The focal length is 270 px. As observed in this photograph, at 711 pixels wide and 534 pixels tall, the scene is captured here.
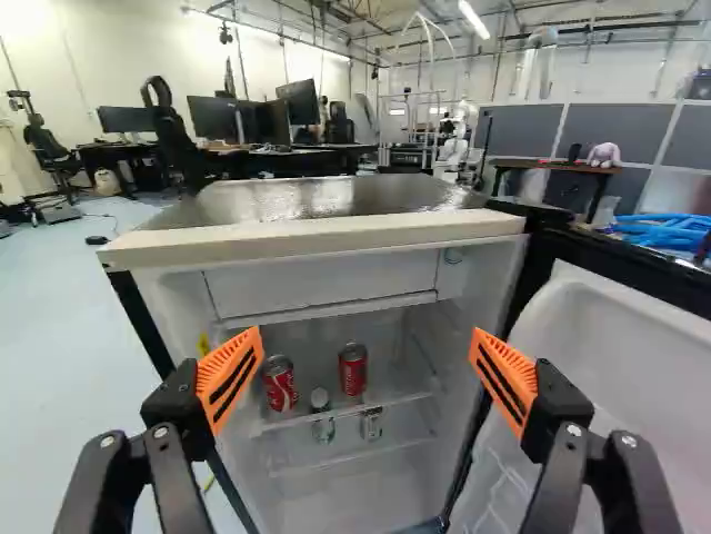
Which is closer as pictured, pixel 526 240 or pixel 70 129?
pixel 526 240

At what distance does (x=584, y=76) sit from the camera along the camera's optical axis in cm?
575.8

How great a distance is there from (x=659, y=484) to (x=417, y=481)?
0.789 metres

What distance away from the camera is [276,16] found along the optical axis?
5.198 m

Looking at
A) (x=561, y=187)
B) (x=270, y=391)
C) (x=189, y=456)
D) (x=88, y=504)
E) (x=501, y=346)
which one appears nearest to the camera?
(x=88, y=504)

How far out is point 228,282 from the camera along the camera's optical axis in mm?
349

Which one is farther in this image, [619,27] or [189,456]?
[619,27]

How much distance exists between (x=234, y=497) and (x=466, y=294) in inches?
20.69

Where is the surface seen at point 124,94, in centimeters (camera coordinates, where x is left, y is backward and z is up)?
(397.7, -416.0, 303.2)

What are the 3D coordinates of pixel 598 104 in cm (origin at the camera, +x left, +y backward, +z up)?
(-214.2, -239.8, 163.2)

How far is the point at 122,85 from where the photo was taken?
161.26 inches

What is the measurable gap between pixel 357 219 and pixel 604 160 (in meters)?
2.963

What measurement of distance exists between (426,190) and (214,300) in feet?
1.192

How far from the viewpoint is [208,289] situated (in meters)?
0.348

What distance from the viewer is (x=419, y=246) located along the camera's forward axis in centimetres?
29.3

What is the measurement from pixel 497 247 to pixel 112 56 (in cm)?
642.5

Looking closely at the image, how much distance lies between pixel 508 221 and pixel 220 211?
35.0 cm

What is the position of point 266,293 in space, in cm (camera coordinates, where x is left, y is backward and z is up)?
(14.2, -37.0, -2.0)

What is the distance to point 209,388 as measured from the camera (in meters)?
0.122

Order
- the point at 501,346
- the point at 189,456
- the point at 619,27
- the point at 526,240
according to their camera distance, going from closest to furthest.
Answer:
the point at 189,456 < the point at 501,346 < the point at 526,240 < the point at 619,27

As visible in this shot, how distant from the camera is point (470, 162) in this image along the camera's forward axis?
2.908m

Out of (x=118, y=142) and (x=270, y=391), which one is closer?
(x=270, y=391)

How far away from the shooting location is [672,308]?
20.6 centimetres
